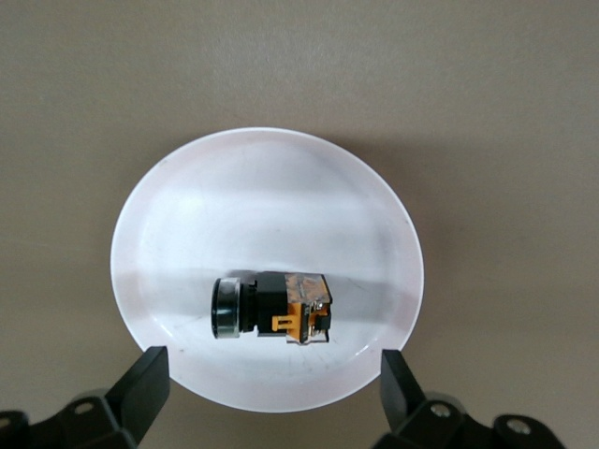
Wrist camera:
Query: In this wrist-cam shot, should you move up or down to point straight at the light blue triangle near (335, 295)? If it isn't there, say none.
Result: none
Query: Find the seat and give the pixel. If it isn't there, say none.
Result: none
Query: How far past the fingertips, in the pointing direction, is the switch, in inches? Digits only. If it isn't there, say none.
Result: 1.5
